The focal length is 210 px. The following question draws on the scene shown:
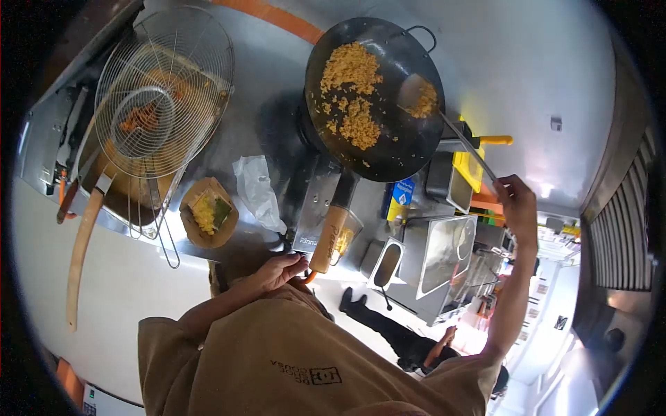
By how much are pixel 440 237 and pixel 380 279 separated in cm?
48.2

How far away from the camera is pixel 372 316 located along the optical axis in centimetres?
164.2

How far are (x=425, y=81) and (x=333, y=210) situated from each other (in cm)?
34.0

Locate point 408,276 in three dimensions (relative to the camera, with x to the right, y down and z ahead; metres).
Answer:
(0.313, 0.294, 0.873)

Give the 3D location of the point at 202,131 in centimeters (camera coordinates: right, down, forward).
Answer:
(-22.1, -12.8, 27.9)

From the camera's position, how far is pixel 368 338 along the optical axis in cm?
126.2

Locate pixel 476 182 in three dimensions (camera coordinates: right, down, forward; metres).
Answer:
(0.680, -0.134, 0.879)

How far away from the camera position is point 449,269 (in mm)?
1019

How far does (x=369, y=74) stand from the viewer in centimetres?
46.0

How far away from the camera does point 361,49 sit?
394 mm

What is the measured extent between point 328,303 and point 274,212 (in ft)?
5.322

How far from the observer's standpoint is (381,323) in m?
1.530

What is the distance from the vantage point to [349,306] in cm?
175.4

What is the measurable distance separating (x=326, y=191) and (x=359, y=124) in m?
0.186

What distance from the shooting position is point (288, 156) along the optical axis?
1.984 feet

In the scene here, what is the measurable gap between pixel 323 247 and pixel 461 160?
2.368 feet

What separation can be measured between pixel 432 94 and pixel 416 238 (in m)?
0.607

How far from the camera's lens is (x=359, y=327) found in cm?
146.1
